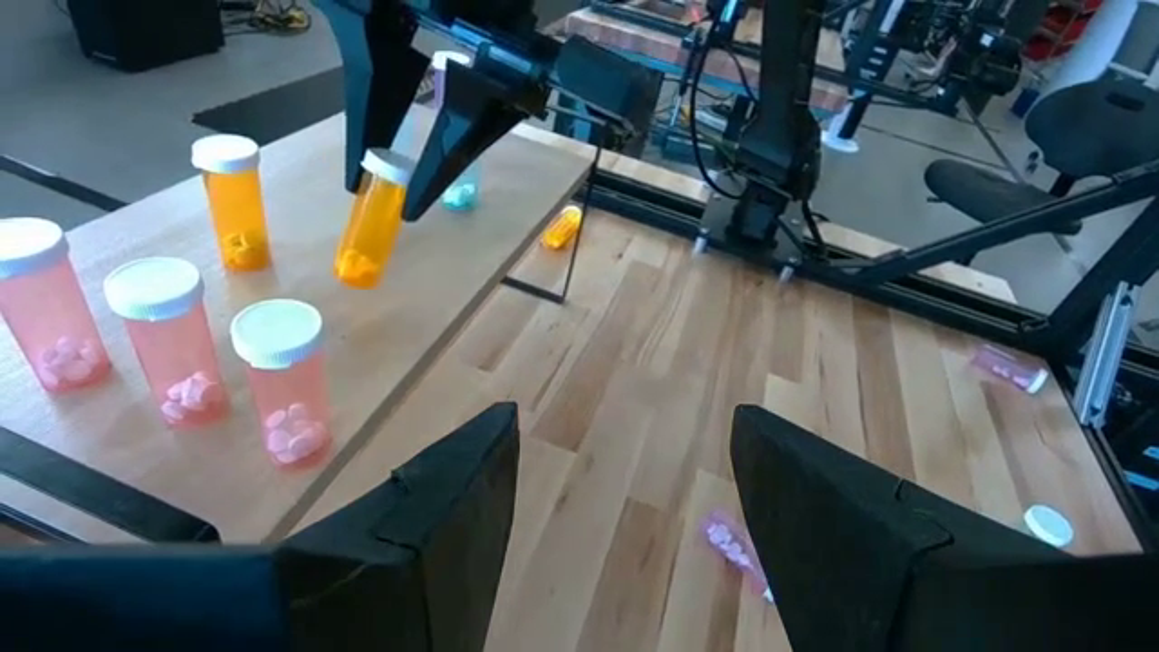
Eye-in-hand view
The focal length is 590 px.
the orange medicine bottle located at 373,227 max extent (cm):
7
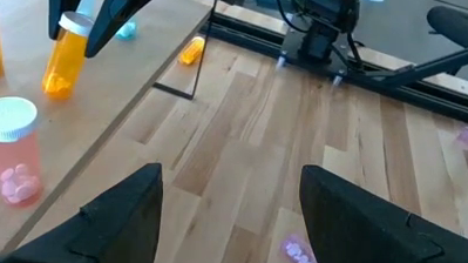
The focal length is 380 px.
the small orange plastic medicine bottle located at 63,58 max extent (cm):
7
